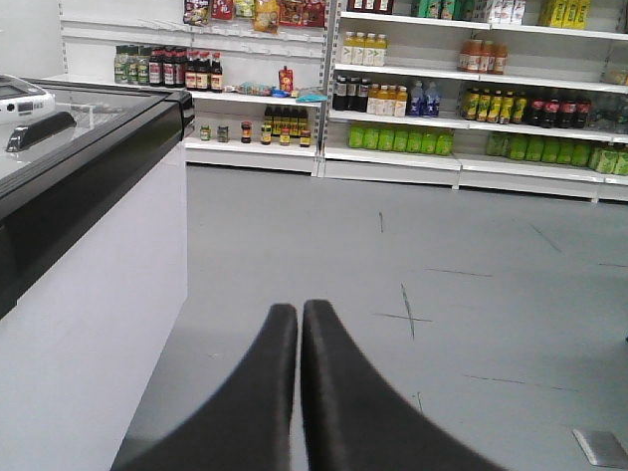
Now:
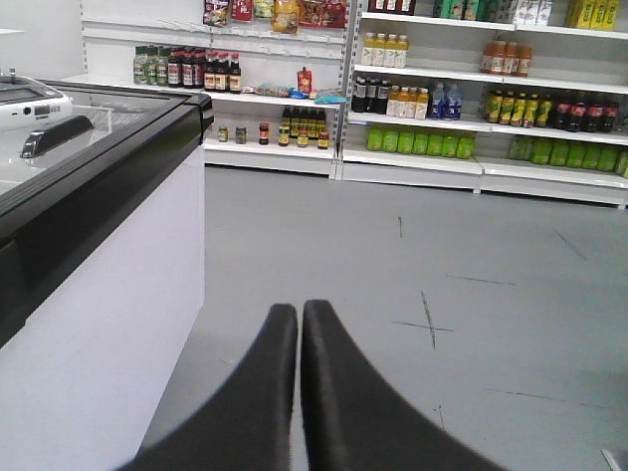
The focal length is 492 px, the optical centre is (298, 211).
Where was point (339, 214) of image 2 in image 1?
[321, 211]
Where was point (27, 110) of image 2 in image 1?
[10, 106]
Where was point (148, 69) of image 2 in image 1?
[129, 68]
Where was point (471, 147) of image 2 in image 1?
[449, 144]
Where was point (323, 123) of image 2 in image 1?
[305, 122]
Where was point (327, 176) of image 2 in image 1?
[310, 174]
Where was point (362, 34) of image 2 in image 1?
[342, 33]
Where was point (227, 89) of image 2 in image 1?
[208, 88]
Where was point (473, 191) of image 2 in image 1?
[452, 187]
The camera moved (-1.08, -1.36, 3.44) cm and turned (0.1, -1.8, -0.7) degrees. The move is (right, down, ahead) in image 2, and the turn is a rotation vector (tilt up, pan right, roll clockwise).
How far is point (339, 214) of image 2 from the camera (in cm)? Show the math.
Match in image 1: (321, 211)
Lens distortion: small
Without the rotation = (321, 211) rotated by (-0.1, 1.8, 0.7) degrees = (337, 212)
Shift in x = 337 - 339 = -2 px, too small to triangulate
Estimated depth ≈ 266.1 cm
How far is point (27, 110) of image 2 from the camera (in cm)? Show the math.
Match in image 1: (10, 106)
Lens distortion: small
Without the rotation = (10, 106) rotated by (-0.1, 1.8, 0.7) degrees = (32, 105)
Shift in x = 32 - 27 = 5 px, too small to triangulate
Estimated depth ≈ 71.0 cm
